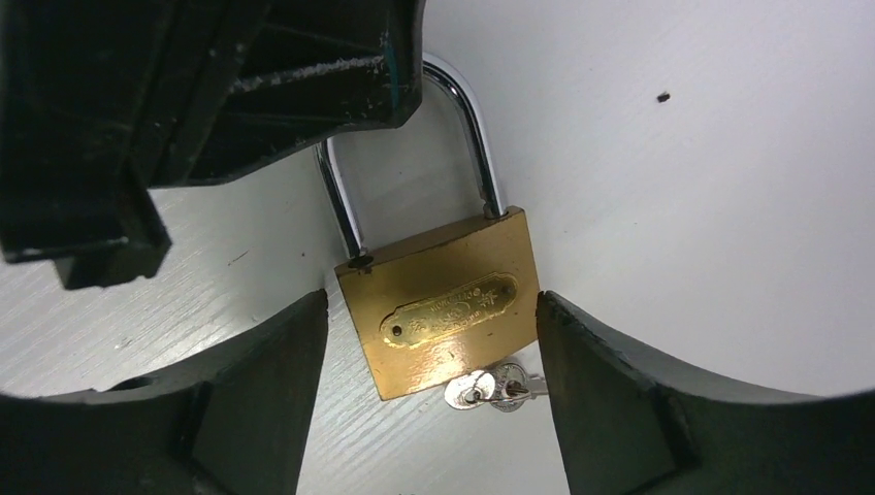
Would moving the gripper 3 centimeters in its pointing direction leave it still before the steel shackle? (Y/N)
Y

Should the end effector go left or right so it's aligned with the silver key @ x=468, y=391?
Right!

Tell me the distance from the viewpoint to the silver key @ x=468, y=391.
It's about 18.1 centimeters away.

Fingertips to the padlock: how far?
That's about 0.5 centimeters.

pointing line of jaws within 3 centimeters of the steel shackle
(Y/N)
N

